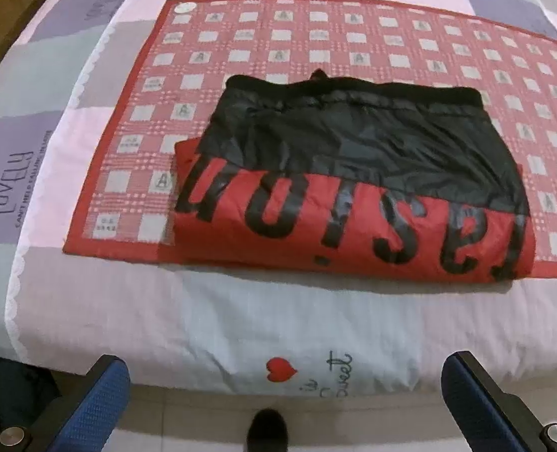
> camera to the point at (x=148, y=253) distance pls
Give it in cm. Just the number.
44.4
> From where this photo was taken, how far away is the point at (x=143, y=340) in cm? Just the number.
39.7
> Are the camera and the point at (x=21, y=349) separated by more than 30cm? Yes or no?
Yes.
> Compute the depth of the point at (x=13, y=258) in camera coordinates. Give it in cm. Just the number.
44.9
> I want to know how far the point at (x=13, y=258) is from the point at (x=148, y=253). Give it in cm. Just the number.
30.7
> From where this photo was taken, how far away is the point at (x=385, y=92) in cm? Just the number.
46.2
